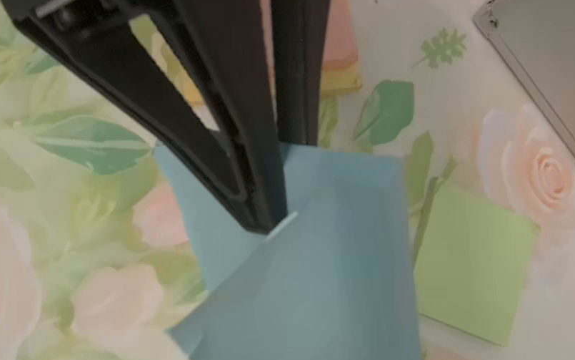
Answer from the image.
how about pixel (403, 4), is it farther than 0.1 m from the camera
Yep

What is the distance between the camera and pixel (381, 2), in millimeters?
Approximately 304 mm.

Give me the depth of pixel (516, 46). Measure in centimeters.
32.2 cm.

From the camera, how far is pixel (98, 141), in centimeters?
24.5 cm.

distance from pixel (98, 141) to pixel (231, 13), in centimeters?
Straight line: 17.4 cm.

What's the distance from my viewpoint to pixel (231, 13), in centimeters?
Close to 9.5 cm.

